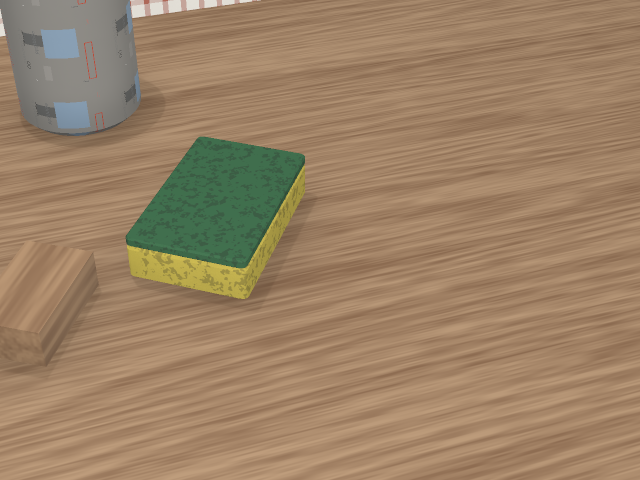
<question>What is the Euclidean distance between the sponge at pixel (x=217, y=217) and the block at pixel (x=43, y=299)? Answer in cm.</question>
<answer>about 11.0 cm</answer>
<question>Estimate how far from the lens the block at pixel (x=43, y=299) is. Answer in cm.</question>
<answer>about 54.1 cm</answer>
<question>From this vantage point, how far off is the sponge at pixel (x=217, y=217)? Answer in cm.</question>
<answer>about 59.0 cm</answer>
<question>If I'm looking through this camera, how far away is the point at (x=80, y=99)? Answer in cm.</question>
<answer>about 68.7 cm</answer>
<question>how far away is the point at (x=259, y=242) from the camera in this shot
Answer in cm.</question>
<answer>about 57.8 cm</answer>
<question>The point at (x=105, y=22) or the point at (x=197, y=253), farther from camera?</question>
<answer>the point at (x=105, y=22)</answer>
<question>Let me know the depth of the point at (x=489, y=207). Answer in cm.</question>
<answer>about 64.9 cm</answer>
